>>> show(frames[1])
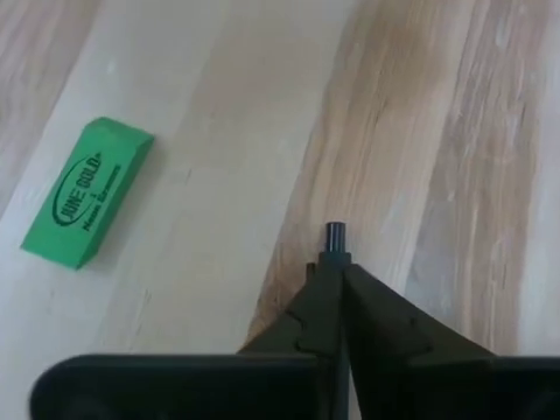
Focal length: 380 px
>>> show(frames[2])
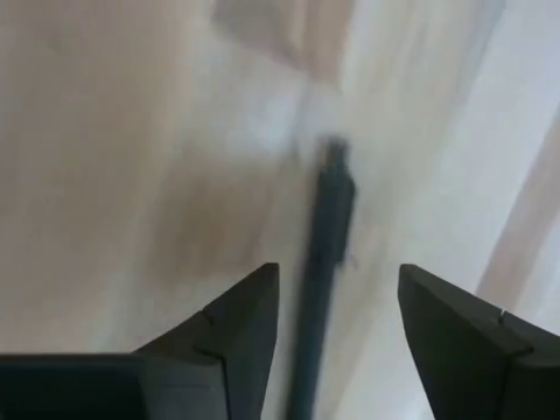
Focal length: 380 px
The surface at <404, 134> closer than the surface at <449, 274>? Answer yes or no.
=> yes
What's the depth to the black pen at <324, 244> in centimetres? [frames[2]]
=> 12.5
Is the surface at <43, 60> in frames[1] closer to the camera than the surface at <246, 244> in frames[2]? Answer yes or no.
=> no
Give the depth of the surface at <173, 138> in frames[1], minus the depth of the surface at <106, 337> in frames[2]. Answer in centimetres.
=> 2.1
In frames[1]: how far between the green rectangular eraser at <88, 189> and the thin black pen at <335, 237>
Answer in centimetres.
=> 7.9
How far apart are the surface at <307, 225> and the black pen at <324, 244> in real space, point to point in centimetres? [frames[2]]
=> 0.9
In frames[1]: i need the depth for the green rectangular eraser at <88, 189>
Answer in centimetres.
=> 12.3
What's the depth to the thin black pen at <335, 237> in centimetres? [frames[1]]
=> 12.0
